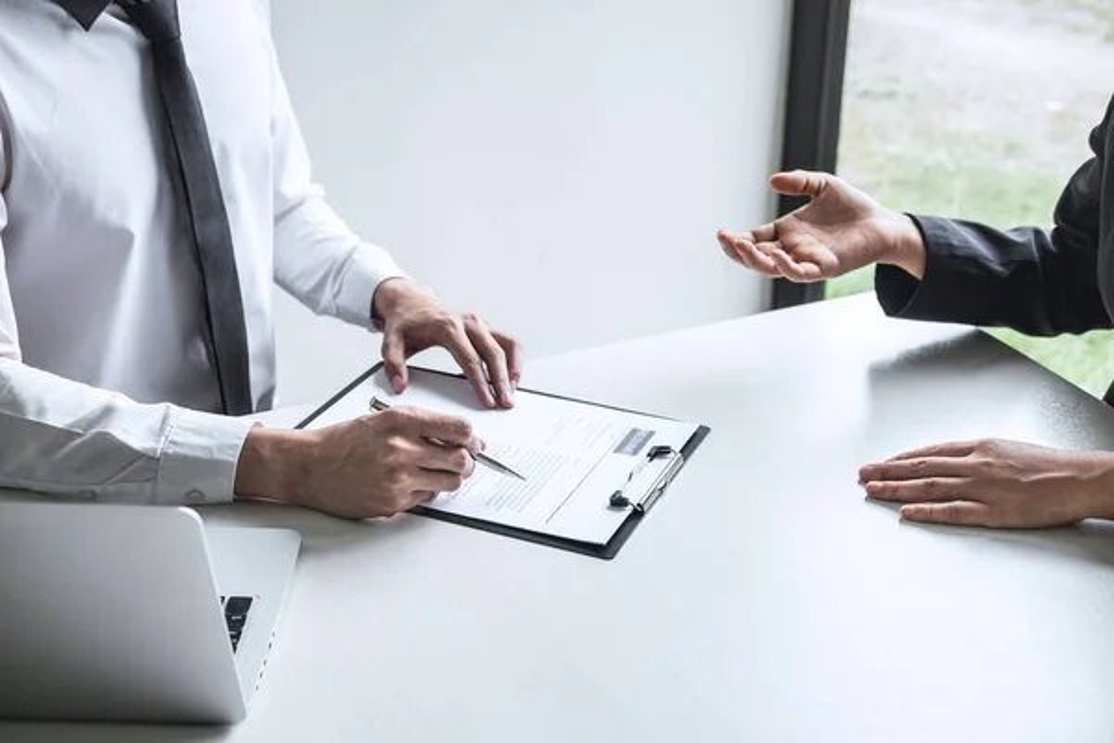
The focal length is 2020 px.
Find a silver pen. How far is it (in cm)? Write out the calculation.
Position in the image: (478, 456)
Endpoints: (372, 402), (524, 480)
Size in pixels = sqrt((524 - 372)^2 + (480 - 402)^2) = 171 px
Real size: about 12.9 cm
Distance from the camera = focal length * real size / size in pixels = 2020 * 12.9 / 171 = 152.4 cm
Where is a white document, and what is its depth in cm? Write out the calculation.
Position in the image: (539, 452)
Endpoints: (331, 407), (654, 482)
Size in pixels = sqrt((654 - 331)^2 + (482 - 407)^2) = 332 px
Real size: about 24.1 cm
Distance from the camera = focal length * real size / size in pixels = 2020 * 24.1 / 332 = 146.6 cm
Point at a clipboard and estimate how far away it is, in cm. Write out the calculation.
Position in the image: (541, 537)
Endpoints: (296, 426), (660, 500)
Size in pixels = sqrt((660 - 296)^2 + (500 - 426)^2) = 371 px
Real size: about 26.1 cm
Distance from the camera = focal length * real size / size in pixels = 2020 * 26.1 / 371 = 142.1 cm
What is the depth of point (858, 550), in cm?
136.9
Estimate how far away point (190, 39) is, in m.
1.596
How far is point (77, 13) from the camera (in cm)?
149.7
